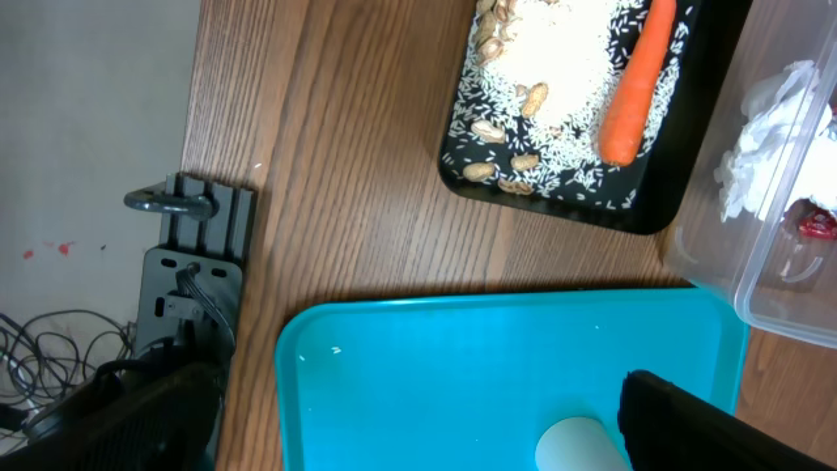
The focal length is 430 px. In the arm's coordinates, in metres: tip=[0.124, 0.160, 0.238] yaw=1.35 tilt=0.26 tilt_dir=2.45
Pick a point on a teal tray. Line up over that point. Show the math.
Teal tray: at (428, 383)
Going straight down, the gripper lands at: (382, 209)
Error right in the picture ≈ 0.038 m
Error up in the picture ≈ -0.156 m
Picture right, in the arm's axes = (cos(yaw), sin(yaw)) = (cos(1.35), sin(1.35)) = (0.219, 0.976)
Picture up, in the arm's axes = (-sin(yaw), cos(yaw)) = (-0.976, 0.219)
Move = error right × picture right + error up × picture up = 0.038 × (0.219, 0.976) + (-0.156) × (-0.976, 0.219) = (0.161, 0.003) m
Target = tip + move = (0.124, 0.160) + (0.161, 0.003) = (0.285, 0.163) m
Distance to move = √(0.161² + 0.003²) = 0.161 m
Lined up before moving (within 0.02 m)? 0.161 ≥ 0.02, so no
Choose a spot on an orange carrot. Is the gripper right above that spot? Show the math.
Orange carrot: at (623, 128)
Going straight down, the gripper lands at: (382, 209)
Error right in the picture ≈ 0.175 m
Error up in the picture ≈ 0.063 m
Picture right, in the arm's axes = (cos(yaw), sin(yaw)) = (cos(1.35), sin(1.35)) = (0.219, 0.976)
Picture up, in the arm's axes = (-sin(yaw), cos(yaw)) = (-0.976, 0.219)
Move = error right × picture right + error up × picture up = 0.175 × (0.219, 0.976) + 0.063 × (-0.976, 0.219) = (-0.023, 0.185) m
Target = tip + move = (0.124, 0.160) + (-0.023, 0.185) = (0.101, 0.345) m
Distance to move = √((-0.023)² + 0.185²) = 0.186 m
Lined up (within 0.02 m)? 0.186 ≥ 0.02, so no
